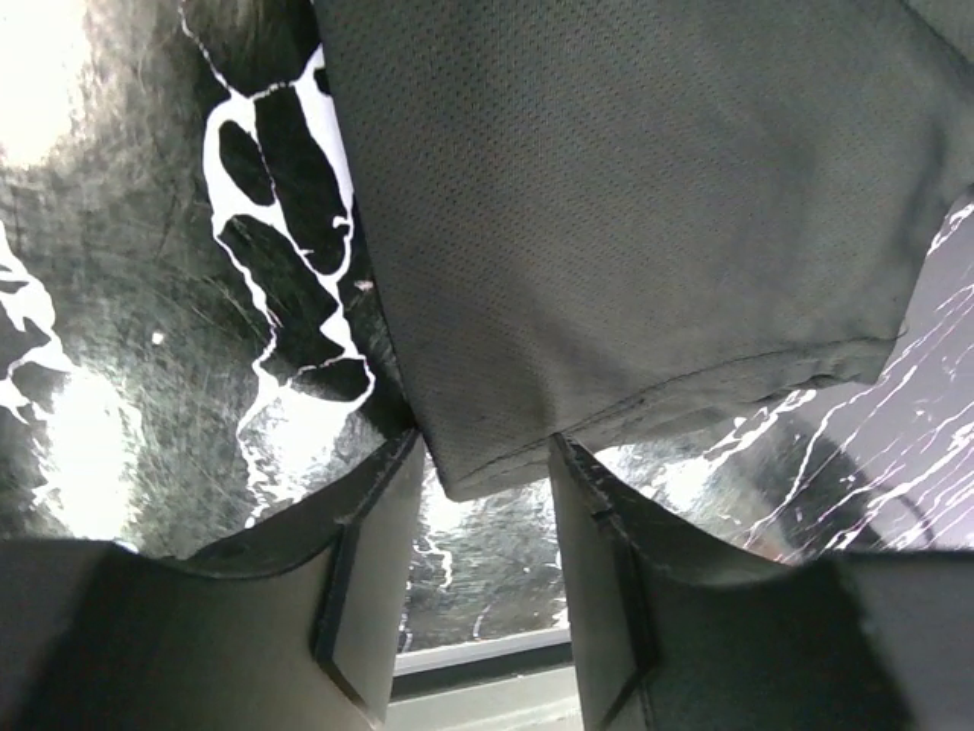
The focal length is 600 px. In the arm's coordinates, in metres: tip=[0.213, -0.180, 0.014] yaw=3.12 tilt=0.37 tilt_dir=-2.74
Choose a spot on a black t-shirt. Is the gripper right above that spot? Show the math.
Black t-shirt: at (639, 229)
Where the gripper would land: (473, 429)
Offset right in the image ≈ 0.039 m
Offset up in the image ≈ 0.052 m
Image right, in the arm's axes = (cos(yaw), sin(yaw)) = (cos(3.12), sin(3.12)) = (-1.000, 0.022)
Image up, in the arm's axes = (-sin(yaw), cos(yaw)) = (-0.022, -1.000)
Move = offset right × image right + offset up × image up = 0.039 × (-1.000, 0.022) + 0.052 × (-0.022, -1.000) = (-0.040, -0.051) m
Target = tip + move = (0.213, -0.180) + (-0.040, -0.051) = (0.173, -0.231) m
Length of the move = √((-0.040)² + (-0.051)²) = 0.065 m
Lined up (within 0.02 m)? 0.065 ≥ 0.02, so no
